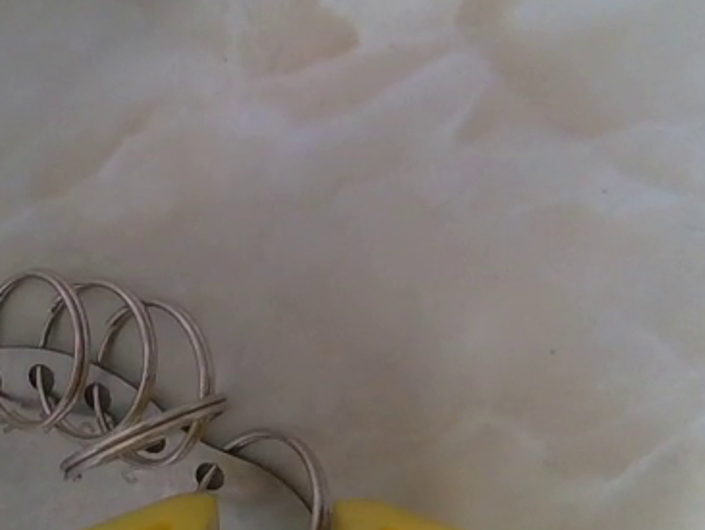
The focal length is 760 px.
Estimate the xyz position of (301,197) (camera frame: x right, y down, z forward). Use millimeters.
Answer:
(-7, -9, 97)

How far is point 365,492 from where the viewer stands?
0.337 ft

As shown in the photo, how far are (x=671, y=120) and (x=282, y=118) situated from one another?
4.5 centimetres

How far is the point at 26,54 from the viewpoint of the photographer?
10.1cm

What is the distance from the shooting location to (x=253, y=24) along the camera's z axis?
94 millimetres

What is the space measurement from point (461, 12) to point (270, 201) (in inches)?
1.28

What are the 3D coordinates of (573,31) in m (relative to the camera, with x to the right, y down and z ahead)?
(0.024, -0.026, 0.087)

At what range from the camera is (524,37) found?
0.09 metres

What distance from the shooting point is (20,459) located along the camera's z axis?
11.4cm

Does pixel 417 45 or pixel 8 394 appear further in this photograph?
pixel 8 394

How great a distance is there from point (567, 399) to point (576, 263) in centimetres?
1.7

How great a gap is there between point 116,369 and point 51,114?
0.04 m

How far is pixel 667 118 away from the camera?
0.09 m

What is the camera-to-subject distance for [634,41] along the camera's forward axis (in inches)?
3.38

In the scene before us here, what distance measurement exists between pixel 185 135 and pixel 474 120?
37mm

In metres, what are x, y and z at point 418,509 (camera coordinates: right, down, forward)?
(0.009, 0.032, 0.102)

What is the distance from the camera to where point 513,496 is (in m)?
0.10

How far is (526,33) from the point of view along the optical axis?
8.8 centimetres

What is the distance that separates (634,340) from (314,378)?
0.04 m

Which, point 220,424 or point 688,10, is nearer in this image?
point 688,10
